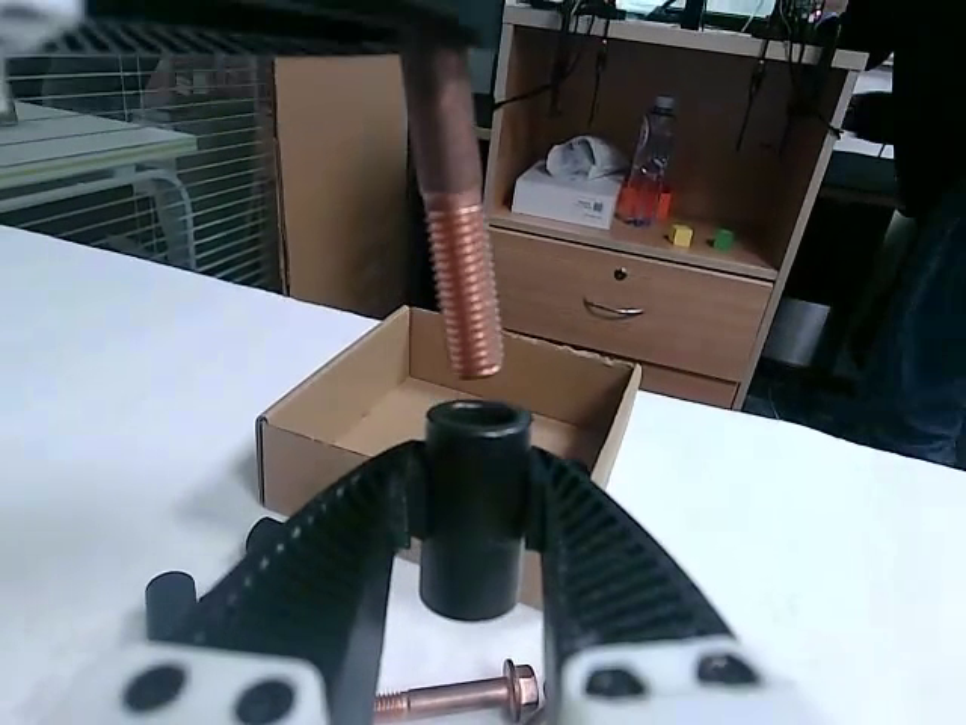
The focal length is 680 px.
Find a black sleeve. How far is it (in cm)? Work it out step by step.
Location: (476, 514)
Edges: (471, 620), (481, 400)
Apparent span = √((481 − 471)² + (620 − 400)²) = 220 px
Real span ≈ 4.3 cm
Depth = focal length × real span ÷ apparent span = 680 × 4.3 ÷ 220 = 13.3 cm
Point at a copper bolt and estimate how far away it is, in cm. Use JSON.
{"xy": [458, 227], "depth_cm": 10.1}
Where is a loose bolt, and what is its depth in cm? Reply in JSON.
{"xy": [461, 700], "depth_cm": 23.8}
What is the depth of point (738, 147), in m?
1.304
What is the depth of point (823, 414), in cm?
190.8
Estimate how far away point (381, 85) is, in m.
1.390
